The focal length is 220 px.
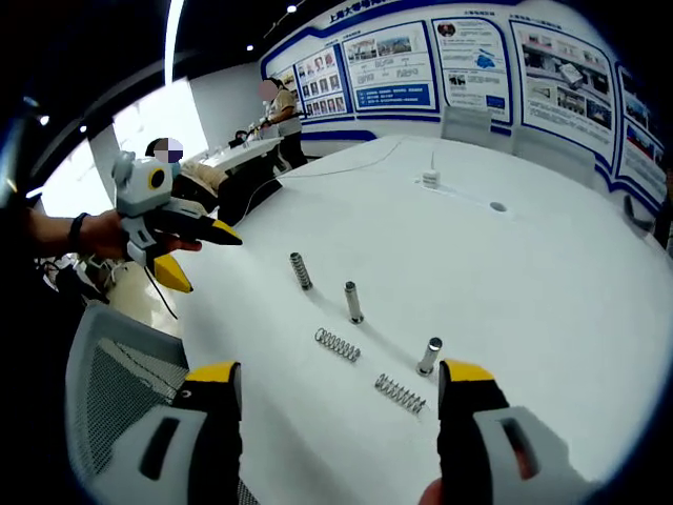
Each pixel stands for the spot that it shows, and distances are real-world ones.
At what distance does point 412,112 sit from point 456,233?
2274 mm

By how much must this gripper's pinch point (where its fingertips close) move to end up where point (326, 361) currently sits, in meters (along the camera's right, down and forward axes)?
(-0.019, 0.044, 0.090)

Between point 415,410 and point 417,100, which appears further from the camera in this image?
point 417,100

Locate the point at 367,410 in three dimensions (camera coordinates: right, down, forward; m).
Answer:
(0.024, 0.138, 0.168)

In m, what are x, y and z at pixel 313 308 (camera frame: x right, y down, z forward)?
(-0.034, 0.061, 0.273)

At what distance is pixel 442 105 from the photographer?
1609 millimetres

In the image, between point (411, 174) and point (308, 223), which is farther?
point (411, 174)

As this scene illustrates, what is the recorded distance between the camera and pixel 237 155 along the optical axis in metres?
1.730

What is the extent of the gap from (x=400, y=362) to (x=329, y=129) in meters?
3.517

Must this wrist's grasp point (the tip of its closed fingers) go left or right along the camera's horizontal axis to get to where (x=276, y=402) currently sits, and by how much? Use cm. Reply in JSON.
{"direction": "left", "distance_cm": 7.0}

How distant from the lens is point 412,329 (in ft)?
0.740

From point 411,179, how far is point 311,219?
0.283 m

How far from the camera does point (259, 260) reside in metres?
0.376

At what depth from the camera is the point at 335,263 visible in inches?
13.03

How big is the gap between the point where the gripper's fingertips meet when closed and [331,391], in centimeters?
9.2

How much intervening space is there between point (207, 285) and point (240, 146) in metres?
2.796

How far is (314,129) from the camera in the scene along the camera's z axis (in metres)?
3.226

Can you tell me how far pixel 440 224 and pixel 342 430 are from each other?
0.344 meters

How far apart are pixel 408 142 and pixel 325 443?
105.2cm

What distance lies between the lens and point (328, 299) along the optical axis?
0.281 m

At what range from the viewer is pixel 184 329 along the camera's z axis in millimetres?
277

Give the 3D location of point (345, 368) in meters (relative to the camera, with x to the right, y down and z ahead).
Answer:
(0.005, 0.109, 0.206)

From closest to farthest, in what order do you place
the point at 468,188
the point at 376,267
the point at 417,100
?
1. the point at 376,267
2. the point at 468,188
3. the point at 417,100

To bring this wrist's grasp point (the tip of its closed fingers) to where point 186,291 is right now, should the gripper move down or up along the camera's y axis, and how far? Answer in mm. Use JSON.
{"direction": "up", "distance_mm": 33}

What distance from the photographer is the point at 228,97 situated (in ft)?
10.238

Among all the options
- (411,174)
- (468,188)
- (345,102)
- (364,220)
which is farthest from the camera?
(345,102)

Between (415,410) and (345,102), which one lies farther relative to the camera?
(345,102)
